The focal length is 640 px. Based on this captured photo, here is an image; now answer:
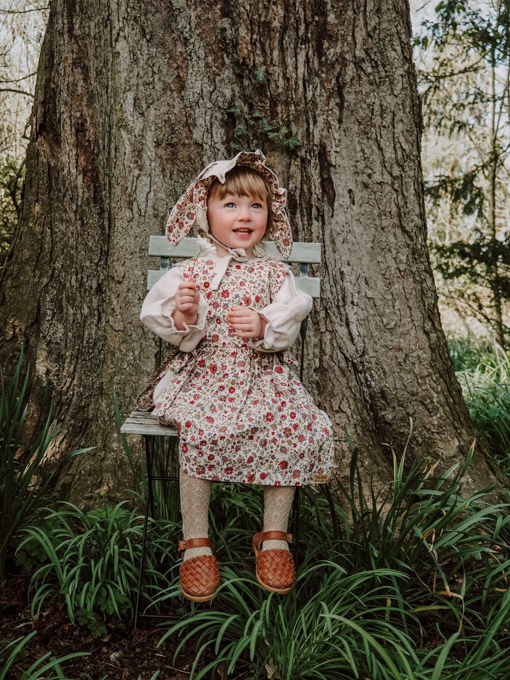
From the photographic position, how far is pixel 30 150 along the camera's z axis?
3.53 meters

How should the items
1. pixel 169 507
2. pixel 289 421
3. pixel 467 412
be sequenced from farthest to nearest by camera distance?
1. pixel 467 412
2. pixel 169 507
3. pixel 289 421

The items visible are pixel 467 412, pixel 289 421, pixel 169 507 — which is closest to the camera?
pixel 289 421

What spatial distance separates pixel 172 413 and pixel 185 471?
0.67 feet

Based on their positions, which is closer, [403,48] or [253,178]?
[253,178]

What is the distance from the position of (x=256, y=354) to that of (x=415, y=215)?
1.26 m

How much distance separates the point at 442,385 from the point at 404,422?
0.28 meters

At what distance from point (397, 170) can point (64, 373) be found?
6.35 feet

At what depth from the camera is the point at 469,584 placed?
7.79 ft

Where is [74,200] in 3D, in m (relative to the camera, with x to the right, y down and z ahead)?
(-0.92, -0.71, 3.24)

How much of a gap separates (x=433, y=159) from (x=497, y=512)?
9257 mm

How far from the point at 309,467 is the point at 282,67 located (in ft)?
6.04

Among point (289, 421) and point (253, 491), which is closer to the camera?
point (289, 421)

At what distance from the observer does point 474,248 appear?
20.1 feet

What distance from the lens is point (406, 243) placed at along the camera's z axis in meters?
3.13

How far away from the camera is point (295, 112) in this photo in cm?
298

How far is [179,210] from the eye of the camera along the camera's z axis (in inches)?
101

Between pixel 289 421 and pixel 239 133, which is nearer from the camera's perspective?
pixel 289 421

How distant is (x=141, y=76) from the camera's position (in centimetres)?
289

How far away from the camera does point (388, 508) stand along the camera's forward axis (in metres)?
2.96

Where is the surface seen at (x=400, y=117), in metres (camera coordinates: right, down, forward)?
(0.71, -1.08, 3.10)

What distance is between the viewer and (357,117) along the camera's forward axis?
3.04 metres

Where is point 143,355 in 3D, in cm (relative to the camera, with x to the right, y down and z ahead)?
(-52, 7, 297)
